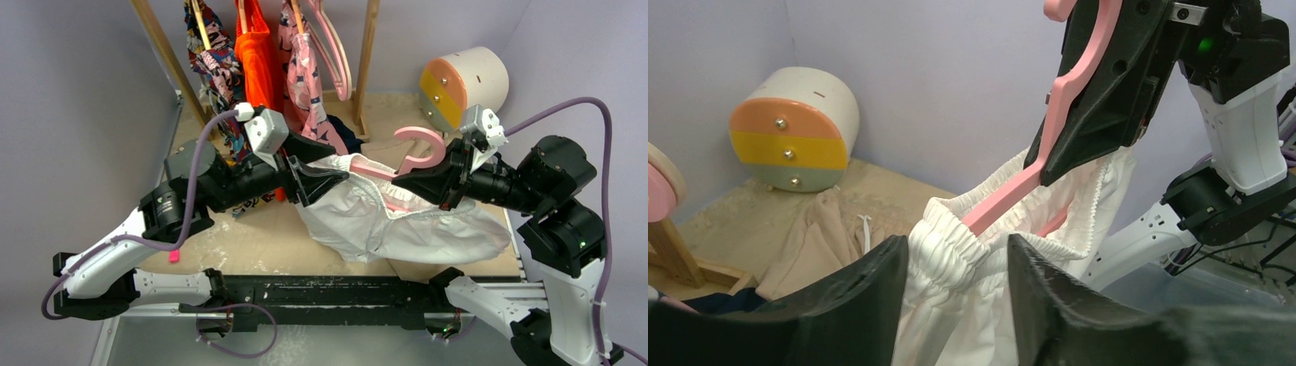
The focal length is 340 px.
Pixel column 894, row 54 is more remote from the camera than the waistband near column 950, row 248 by 603 mm.
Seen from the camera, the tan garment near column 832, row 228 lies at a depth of 693 mm.
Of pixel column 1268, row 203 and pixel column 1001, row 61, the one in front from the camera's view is pixel column 1268, row 203.
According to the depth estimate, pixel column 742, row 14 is 696 mm from the camera.
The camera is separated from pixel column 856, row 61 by 814 mm.
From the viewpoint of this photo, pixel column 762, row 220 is 737 mm away.
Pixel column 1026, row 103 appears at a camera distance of 722 mm.
